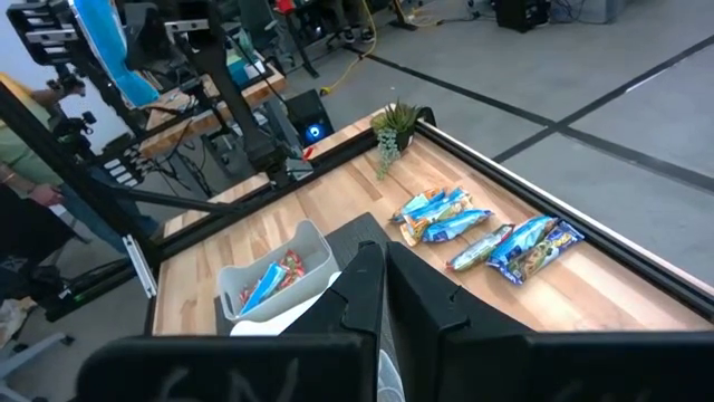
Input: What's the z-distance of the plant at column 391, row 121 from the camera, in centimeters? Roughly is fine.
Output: Approx. 87 centimeters.
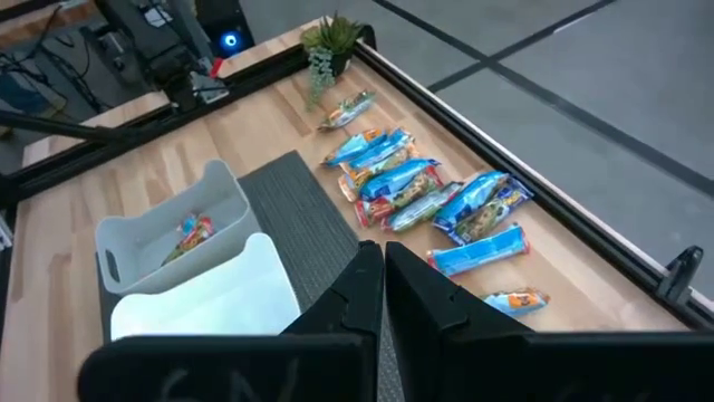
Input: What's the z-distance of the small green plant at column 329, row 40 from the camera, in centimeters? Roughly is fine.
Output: Approx. 70 centimeters.
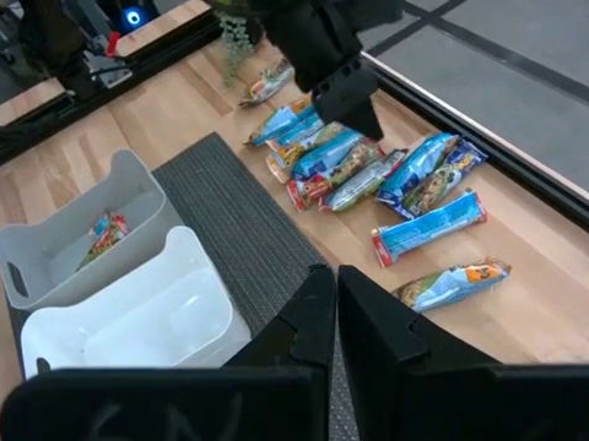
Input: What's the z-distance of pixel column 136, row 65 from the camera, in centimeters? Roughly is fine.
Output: Approx. 74 centimeters.
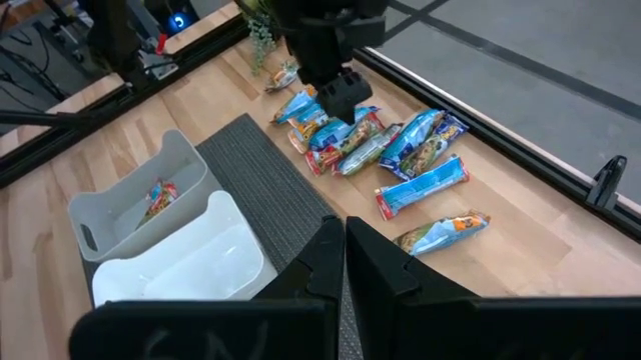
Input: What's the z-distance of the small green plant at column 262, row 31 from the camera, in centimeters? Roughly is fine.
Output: Approx. 67 centimeters.
